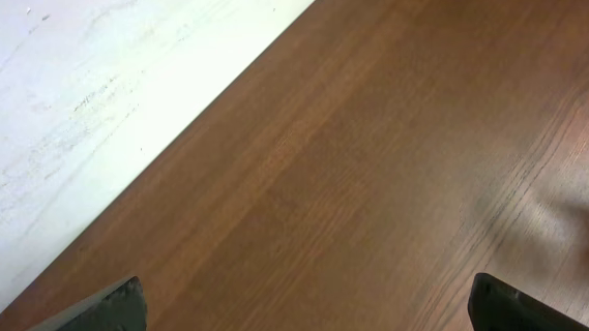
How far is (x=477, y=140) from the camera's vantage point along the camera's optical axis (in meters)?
0.45

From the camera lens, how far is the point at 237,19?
17.15 inches

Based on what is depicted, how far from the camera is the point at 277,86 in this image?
49.6cm

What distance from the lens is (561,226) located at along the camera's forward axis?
15.69 inches

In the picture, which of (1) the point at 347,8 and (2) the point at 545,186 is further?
(1) the point at 347,8

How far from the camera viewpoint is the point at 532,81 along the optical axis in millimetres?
477

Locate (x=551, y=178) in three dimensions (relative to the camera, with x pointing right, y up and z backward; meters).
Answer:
(0.336, -0.017, -0.422)

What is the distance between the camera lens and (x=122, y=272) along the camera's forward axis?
0.41 meters

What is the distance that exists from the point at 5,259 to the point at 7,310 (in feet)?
0.28

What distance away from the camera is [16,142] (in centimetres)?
29.9

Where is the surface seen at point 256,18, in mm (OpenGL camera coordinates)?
(-52, 200, -464)

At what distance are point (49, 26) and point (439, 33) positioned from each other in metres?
0.49

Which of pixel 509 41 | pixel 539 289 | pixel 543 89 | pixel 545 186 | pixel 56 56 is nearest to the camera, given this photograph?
pixel 56 56

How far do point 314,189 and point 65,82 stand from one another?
282 mm

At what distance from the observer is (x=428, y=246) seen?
15.70 inches

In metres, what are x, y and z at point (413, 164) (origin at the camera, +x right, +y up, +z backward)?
(0.158, 0.000, -0.439)

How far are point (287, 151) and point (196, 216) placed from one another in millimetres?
144

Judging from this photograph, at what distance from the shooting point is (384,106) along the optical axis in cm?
47.5

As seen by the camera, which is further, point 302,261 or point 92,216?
point 92,216

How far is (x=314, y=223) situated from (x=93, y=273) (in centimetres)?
27.3

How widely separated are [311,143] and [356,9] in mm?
249

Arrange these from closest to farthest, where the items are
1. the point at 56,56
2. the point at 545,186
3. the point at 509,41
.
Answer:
the point at 56,56 → the point at 545,186 → the point at 509,41

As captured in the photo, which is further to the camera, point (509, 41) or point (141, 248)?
point (509, 41)
